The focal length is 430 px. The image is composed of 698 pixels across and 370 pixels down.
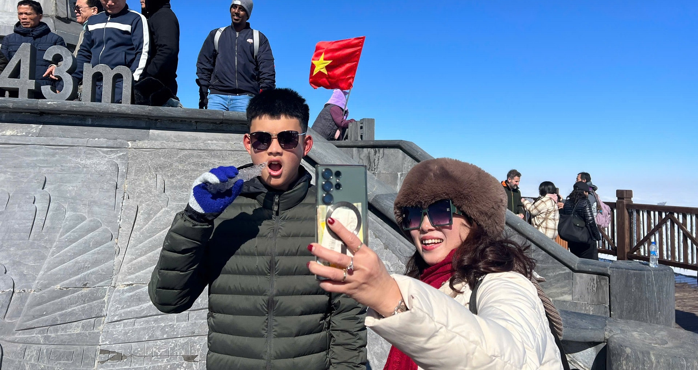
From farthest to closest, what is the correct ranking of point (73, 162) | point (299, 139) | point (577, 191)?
1. point (577, 191)
2. point (73, 162)
3. point (299, 139)

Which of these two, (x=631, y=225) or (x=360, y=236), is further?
(x=631, y=225)

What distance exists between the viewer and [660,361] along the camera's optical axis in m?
2.04

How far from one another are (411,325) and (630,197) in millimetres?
14037

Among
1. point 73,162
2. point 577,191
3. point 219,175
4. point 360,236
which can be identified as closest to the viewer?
point 360,236

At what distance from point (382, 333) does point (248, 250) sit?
1185mm

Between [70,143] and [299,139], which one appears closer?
[299,139]

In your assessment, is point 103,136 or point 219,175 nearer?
point 219,175

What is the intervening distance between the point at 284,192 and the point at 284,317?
0.61 m

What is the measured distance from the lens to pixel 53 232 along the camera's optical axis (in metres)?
3.96

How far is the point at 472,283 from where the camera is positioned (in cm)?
146

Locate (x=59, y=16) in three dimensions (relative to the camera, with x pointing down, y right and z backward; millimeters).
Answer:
(-4154, -7123, -10547)

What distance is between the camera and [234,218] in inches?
84.7

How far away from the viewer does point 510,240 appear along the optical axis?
163 cm

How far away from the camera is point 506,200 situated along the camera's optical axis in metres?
1.70

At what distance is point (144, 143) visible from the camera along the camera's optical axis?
4.74 meters

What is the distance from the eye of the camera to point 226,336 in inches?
79.7

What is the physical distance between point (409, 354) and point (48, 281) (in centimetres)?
385

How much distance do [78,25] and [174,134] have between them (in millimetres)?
8498

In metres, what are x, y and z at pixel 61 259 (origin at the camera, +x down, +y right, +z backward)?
(0.67, -2.58, -3.84)

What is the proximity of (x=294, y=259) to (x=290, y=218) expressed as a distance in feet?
0.70

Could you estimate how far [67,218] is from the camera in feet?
13.3

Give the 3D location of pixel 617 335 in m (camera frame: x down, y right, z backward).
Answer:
(0.79, 1.41, -2.25)
